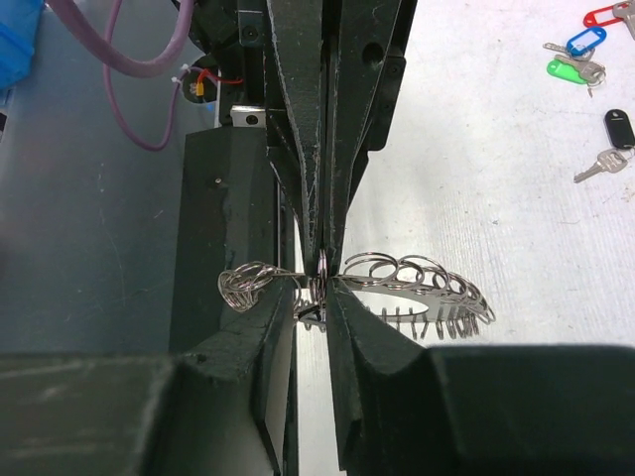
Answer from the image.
so is the small silver key at column 611, row 161 left of the tool tip or what
Format: JSON
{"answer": false}

What lateral offset do the fingertips have to make up to be aligned with the black tag, in centimetres? Format: JSON Count right as positive.
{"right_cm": 32.0}

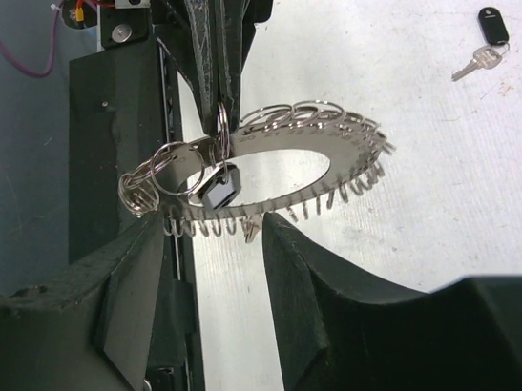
so is the dark key left of the tool tip or what
Format: JSON
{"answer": false}

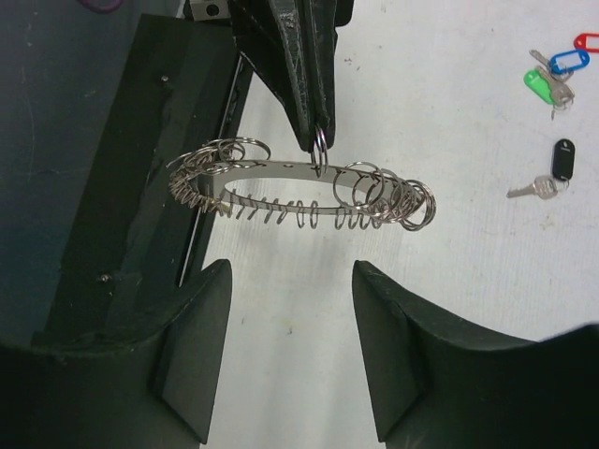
so is the black-tagged key at column 562, row 166 left of the tool tip or what
Format: JSON
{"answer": false}

